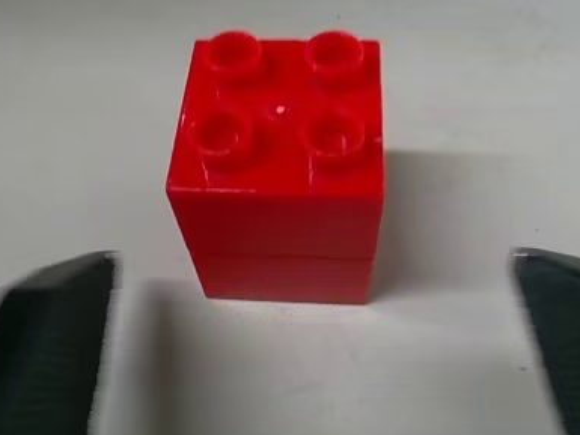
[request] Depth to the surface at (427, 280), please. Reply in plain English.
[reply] The camera is separated from the surface at (427, 280) by 10.8 centimetres.
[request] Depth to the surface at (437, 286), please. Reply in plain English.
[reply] The camera is separated from the surface at (437, 286) by 10.7 centimetres.
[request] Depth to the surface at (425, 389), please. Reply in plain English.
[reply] The camera is separated from the surface at (425, 389) by 9.7 centimetres.
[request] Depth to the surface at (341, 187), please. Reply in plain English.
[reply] The camera is separated from the surface at (341, 187) by 8.3 centimetres.
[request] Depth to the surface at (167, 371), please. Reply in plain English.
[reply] The camera is separated from the surface at (167, 371) by 10.1 centimetres.
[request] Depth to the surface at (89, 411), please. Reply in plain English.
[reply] The camera is separated from the surface at (89, 411) by 7.9 centimetres.
